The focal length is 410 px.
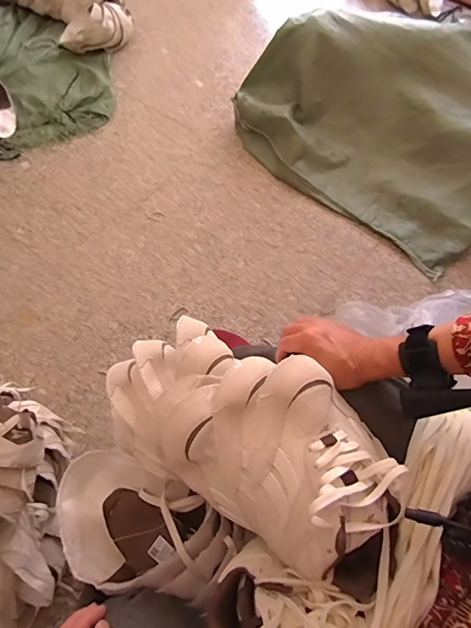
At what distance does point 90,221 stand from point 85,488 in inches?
31.28

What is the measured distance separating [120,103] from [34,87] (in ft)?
0.961

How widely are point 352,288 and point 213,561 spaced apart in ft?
2.363

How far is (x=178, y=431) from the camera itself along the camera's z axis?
410 millimetres

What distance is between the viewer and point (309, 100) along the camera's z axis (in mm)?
1135

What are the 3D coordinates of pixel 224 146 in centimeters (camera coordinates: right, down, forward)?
(-3.4, -50.2, 121.5)

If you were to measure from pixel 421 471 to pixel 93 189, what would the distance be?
42.33 inches

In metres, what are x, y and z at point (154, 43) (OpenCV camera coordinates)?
(-0.285, -0.949, 1.422)

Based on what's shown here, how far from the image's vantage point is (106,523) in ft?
1.651

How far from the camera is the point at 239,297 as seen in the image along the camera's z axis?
1011 millimetres

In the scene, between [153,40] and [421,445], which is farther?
[153,40]

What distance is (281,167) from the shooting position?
112.8cm

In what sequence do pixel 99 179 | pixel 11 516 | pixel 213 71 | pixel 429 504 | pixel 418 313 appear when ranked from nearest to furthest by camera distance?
1. pixel 429 504
2. pixel 11 516
3. pixel 418 313
4. pixel 99 179
5. pixel 213 71

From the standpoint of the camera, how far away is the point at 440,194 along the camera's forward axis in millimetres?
1032

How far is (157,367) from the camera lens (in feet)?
1.554

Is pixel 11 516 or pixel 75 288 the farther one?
pixel 75 288

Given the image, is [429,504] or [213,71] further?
[213,71]

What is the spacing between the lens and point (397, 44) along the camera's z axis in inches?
41.62

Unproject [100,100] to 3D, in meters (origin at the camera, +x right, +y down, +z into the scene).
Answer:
(-0.431, -0.681, 1.292)

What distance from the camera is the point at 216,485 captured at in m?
0.417

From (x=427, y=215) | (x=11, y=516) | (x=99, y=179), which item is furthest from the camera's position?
(x=99, y=179)

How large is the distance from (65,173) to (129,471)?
3.199 feet

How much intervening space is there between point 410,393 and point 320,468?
0.415 feet
